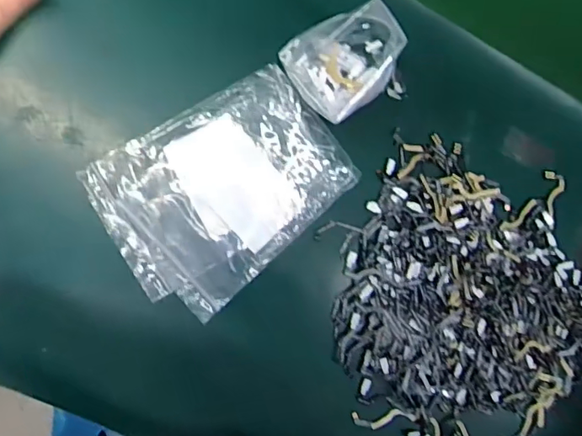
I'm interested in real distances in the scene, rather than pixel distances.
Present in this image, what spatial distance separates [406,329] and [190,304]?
0.489 feet

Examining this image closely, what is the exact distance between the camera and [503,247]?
1.315ft

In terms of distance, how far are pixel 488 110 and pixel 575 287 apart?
150 mm

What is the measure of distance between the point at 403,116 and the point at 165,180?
0.569 feet

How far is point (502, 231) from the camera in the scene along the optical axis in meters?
0.40

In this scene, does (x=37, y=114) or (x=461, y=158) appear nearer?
(x=37, y=114)

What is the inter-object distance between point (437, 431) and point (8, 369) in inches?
11.77

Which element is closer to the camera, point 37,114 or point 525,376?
point 37,114

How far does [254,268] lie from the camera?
366mm

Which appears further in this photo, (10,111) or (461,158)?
(461,158)

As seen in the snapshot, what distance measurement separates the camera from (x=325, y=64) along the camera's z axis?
0.36 m

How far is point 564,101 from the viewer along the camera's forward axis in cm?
39.2

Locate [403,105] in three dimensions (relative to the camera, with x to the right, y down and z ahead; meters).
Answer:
(0.080, -0.080, 0.390)

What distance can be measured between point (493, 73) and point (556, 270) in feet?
0.50

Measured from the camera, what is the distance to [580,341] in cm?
41.3

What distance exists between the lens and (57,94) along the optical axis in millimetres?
349

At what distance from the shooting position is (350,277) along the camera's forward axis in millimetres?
381

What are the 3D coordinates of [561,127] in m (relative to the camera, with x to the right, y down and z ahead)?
(0.193, -0.065, 0.395)

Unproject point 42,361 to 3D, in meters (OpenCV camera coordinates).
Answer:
(-0.160, 0.093, 0.341)

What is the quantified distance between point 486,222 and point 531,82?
103mm

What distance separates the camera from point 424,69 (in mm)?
380
